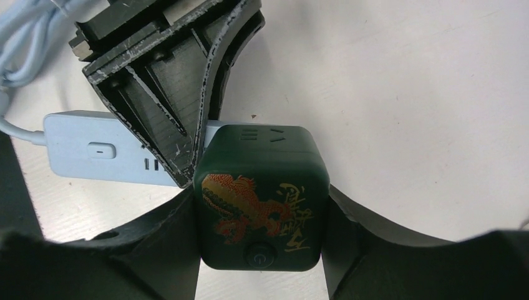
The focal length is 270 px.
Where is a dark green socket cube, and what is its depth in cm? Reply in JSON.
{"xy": [261, 184], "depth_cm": 10.3}
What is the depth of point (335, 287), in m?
0.11
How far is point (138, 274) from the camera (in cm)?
6.5
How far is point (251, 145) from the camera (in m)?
0.12
